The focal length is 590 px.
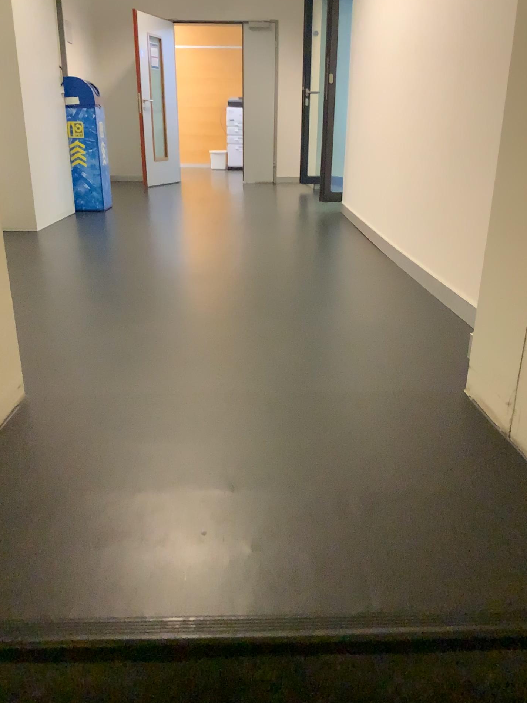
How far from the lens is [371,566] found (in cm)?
100

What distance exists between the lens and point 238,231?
4.21m

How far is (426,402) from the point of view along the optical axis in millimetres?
1602

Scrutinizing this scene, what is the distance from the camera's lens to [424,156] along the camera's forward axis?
2.80 m

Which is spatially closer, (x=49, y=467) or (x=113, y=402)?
(x=49, y=467)

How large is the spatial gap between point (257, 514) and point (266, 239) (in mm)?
2976

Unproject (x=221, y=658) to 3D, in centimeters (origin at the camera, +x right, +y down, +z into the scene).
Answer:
(-6, 45, 88)

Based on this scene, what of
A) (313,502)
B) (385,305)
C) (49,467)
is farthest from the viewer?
(385,305)

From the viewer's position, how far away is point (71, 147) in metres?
4.77

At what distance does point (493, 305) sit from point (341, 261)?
1880mm

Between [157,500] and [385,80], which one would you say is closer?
[157,500]

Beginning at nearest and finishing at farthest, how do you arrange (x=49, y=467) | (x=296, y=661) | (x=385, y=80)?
(x=296, y=661) → (x=49, y=467) → (x=385, y=80)

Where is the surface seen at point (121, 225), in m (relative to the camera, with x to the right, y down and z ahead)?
(-1.08, -0.96, 4.48)

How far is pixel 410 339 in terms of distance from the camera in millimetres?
2089

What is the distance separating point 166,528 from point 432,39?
8.21 feet

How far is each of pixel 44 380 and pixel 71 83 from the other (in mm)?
3897

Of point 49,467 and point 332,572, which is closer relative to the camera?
point 332,572

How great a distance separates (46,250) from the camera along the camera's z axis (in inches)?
140

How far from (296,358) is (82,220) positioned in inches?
135

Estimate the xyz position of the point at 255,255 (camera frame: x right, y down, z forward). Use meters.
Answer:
(-0.05, -0.55, 3.42)

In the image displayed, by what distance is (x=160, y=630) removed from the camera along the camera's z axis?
0.88 m

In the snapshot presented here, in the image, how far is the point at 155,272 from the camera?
302 cm

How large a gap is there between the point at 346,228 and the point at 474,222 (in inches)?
86.3
